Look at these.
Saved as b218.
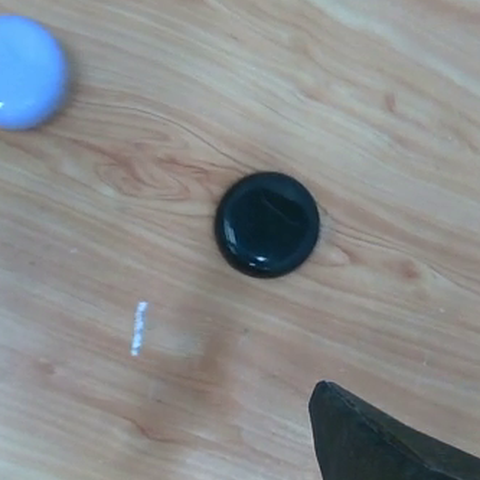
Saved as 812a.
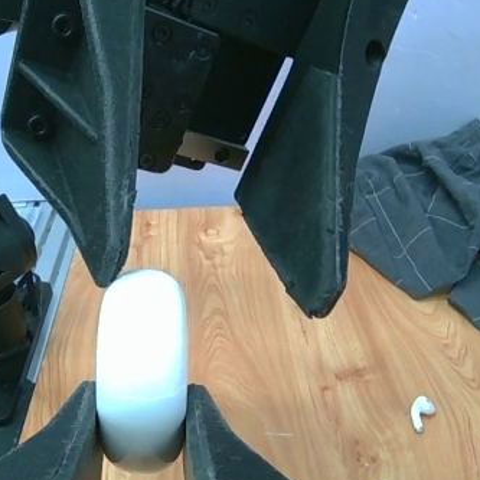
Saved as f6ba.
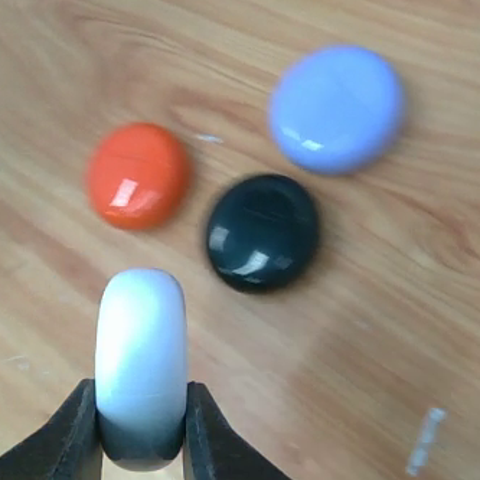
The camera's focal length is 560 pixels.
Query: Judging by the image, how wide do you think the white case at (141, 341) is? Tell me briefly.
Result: About 1.9 cm.
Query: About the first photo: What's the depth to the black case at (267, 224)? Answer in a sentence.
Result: Its depth is about 25.3 cm.
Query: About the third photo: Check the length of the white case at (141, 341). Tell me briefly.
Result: Maybe 4.5 cm.
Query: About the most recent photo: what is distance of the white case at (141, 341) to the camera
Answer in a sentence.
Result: It's about 12.0 cm away.
